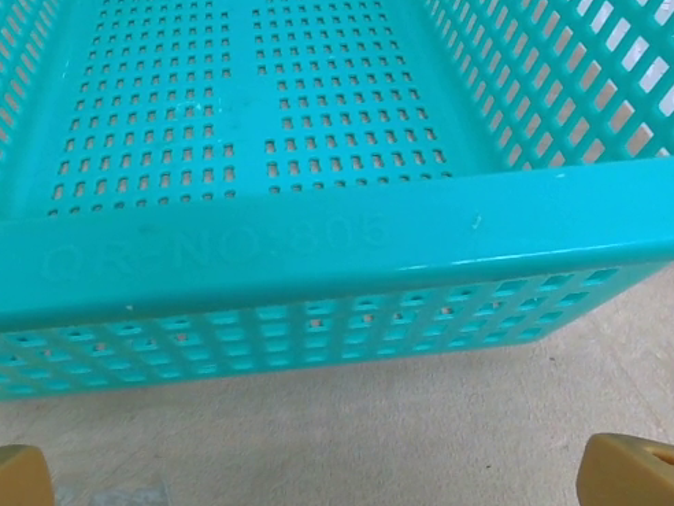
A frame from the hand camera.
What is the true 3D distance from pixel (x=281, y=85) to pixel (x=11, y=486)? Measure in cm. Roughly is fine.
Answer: 22 cm
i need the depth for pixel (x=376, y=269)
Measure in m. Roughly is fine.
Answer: 0.07 m
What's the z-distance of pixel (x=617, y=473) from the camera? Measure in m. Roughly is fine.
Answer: 0.08 m
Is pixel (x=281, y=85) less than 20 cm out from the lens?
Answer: No
